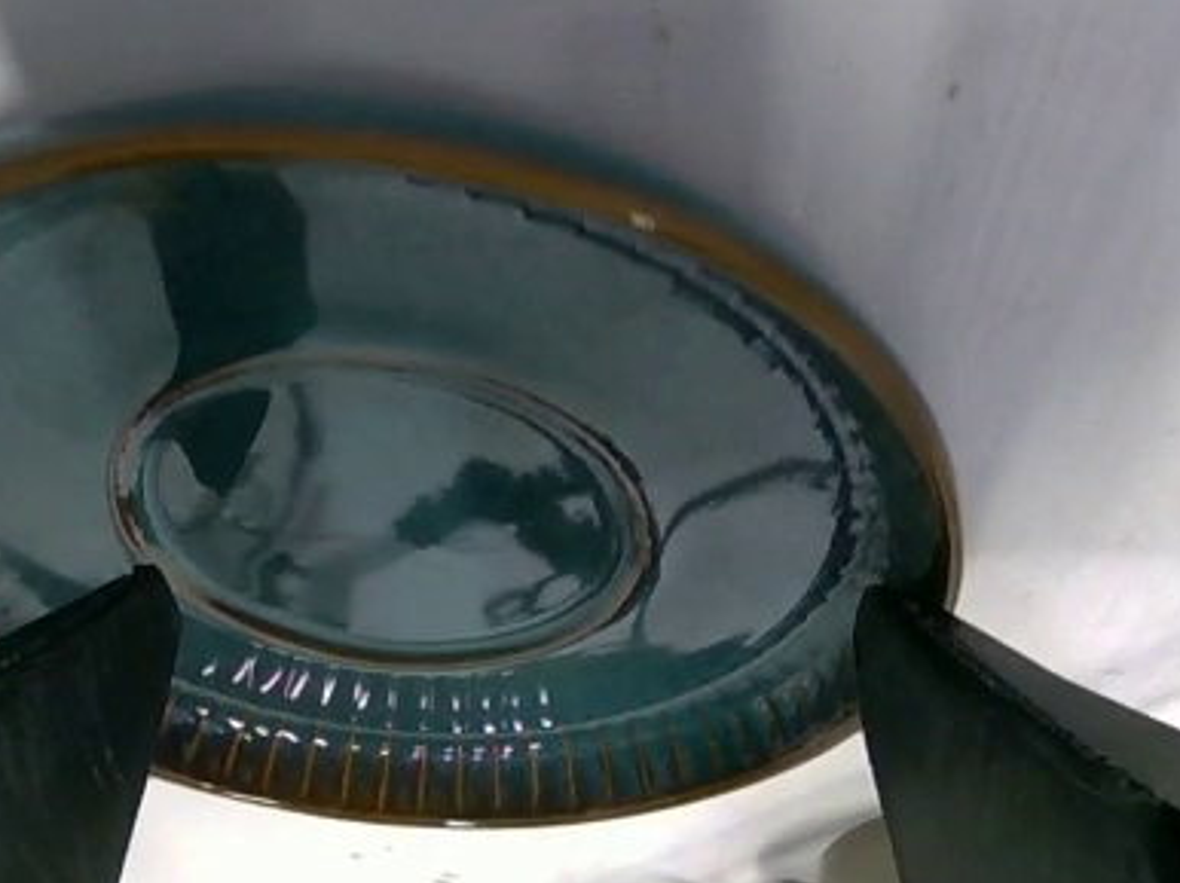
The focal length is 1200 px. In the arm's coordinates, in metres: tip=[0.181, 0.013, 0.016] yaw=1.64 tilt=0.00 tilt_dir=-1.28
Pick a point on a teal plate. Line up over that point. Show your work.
Teal plate: at (380, 484)
Spot straight below the gripper: (513, 546)
Offset right in the image ~ -0.016 m
Offset up in the image ~ 0.013 m
Image right, in the arm's axes = (cos(yaw), sin(yaw)) = (cos(1.64), sin(1.64)) = (-0.069, 0.998)
Image up, in the arm's axes = (-sin(yaw), cos(yaw)) = (-0.998, -0.069)
Move = offset right * image right + offset up * image up = -0.016 * (-0.069, 0.998) + 0.013 * (-0.998, -0.069) = (-0.012, -0.017) m
Target = tip + move = (0.181, 0.013) + (-0.012, -0.017) = (0.169, -0.004) m
Length of the move = sqrt((-0.012)**2 + (-0.017)**2) = 0.021 m
Lined up before the move (within 0.02 m)? 0.021 >= 0.02, so no
